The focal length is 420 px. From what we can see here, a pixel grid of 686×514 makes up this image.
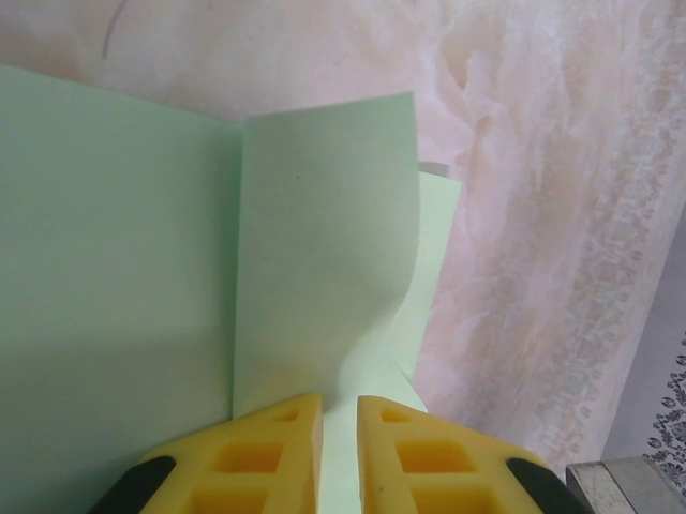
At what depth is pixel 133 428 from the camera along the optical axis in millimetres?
63

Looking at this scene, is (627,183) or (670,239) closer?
(627,183)

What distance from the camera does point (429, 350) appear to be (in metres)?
0.13

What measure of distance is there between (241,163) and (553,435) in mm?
307

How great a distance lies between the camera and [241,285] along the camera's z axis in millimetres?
69

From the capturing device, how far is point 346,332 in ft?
0.29

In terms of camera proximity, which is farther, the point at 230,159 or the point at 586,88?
the point at 586,88

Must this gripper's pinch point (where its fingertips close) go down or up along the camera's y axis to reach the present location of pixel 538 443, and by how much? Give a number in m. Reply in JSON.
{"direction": "down", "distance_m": 0.080}

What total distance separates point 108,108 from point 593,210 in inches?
9.01

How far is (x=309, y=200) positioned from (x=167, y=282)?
0.03 metres

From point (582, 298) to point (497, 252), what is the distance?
0.14m

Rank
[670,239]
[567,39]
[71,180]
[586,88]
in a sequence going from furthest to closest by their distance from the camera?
[670,239] > [586,88] > [567,39] > [71,180]

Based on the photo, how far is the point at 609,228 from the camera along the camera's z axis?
0.25 metres

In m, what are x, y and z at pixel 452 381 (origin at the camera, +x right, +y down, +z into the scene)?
(0.040, 0.041, 0.144)

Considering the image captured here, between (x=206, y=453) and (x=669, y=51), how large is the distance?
1.040 ft

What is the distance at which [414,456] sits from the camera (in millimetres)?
71

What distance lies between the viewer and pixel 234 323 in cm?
7.0

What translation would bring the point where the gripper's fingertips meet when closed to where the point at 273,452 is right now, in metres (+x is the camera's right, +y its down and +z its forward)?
(-0.011, -0.003, -0.025)

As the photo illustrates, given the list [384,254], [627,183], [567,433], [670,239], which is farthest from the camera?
[670,239]

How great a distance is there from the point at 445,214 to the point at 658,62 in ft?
0.70

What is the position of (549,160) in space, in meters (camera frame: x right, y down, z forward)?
(0.079, -0.037, 0.154)

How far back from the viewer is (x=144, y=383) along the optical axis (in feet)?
0.20

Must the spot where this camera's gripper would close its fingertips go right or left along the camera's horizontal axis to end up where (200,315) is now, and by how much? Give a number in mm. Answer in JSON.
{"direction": "left", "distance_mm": 22}

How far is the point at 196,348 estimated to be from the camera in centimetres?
6.7

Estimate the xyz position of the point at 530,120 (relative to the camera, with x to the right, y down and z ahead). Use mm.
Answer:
(62, -45, 135)

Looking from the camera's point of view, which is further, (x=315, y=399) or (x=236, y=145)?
(x=315, y=399)

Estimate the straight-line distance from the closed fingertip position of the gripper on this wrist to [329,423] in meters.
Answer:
0.005
